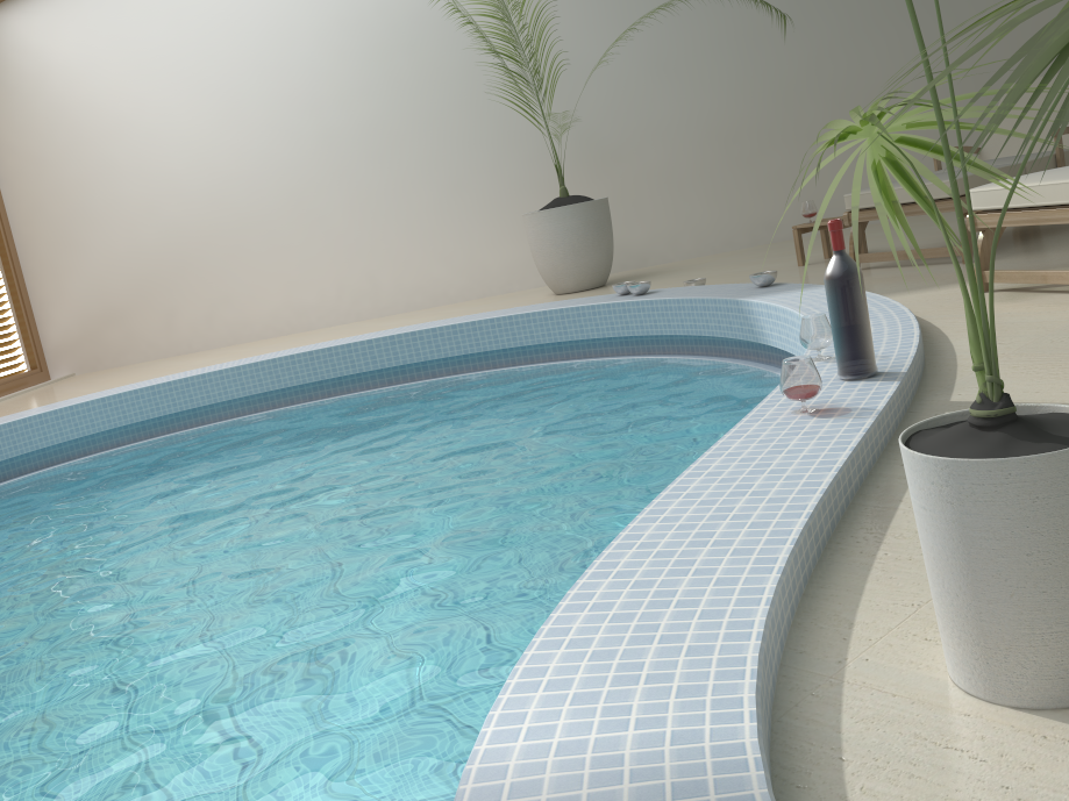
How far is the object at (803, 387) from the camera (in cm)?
255.9
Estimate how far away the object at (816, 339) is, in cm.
315.2
